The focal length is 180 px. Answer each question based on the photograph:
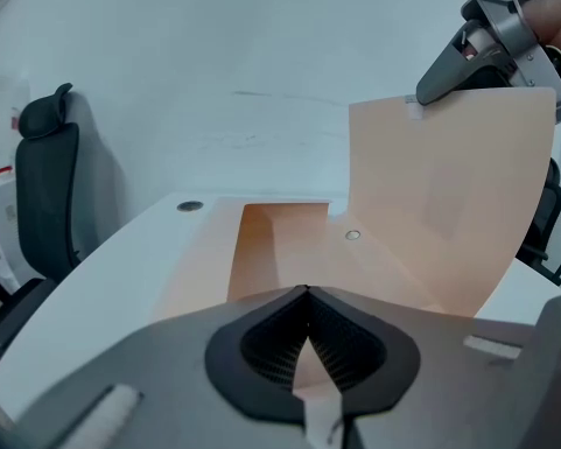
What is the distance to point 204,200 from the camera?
498 mm

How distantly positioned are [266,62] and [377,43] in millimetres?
392

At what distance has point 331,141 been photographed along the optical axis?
0.510 meters

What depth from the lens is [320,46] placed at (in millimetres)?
365

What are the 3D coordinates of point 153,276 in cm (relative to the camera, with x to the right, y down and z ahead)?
(-18.9, 8.1, 23.8)

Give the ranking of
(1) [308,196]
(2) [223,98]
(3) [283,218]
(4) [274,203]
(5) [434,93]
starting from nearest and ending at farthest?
(5) [434,93] → (4) [274,203] → (3) [283,218] → (2) [223,98] → (1) [308,196]

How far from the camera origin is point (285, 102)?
44.9cm

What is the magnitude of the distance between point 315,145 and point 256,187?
0.236m

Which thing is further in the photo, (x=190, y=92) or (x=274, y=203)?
(x=190, y=92)

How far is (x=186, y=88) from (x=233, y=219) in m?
0.464

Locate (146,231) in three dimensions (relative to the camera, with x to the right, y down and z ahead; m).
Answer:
(-0.278, 0.021, 0.331)

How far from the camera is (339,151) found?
1.725ft

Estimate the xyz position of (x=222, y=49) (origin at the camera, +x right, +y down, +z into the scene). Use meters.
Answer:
(-0.193, -0.496, 0.362)

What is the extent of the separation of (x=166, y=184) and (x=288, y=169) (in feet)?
1.353

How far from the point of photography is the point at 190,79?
0.398 m

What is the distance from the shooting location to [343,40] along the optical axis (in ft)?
1.153

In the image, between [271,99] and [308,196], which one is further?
[308,196]

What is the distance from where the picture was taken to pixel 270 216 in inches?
14.41

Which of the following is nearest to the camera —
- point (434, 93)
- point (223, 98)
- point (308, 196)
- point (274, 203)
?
point (434, 93)

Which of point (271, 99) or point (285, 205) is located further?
point (271, 99)

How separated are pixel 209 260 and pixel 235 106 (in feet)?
1.514

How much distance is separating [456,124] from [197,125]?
1.959ft

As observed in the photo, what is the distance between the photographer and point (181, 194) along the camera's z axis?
0.525 meters
